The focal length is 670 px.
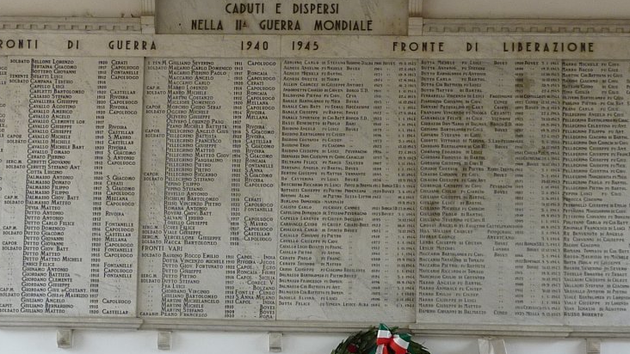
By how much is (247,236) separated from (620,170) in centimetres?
231

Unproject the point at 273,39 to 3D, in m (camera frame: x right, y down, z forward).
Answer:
(-0.26, -0.86, 4.17)

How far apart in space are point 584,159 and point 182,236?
8.21 ft

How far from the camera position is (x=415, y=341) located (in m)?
4.08

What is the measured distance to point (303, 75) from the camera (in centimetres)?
417

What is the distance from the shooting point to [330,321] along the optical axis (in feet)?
13.2

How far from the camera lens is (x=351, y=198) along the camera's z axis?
4.10m

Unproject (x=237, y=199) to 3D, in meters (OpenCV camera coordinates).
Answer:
(-0.48, 0.14, 4.08)

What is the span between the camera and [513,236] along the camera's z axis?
13.5ft

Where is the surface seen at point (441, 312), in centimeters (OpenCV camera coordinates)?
(76, 82, 405)

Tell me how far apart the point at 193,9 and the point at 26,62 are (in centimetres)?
110

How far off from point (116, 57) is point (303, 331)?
2.06 metres

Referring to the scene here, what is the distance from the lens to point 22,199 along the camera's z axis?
403 centimetres

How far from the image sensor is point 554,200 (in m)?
4.13

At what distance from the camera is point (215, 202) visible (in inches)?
160

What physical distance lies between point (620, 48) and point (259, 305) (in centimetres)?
271

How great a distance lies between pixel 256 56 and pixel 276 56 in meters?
0.13

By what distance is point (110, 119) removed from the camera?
13.4 feet
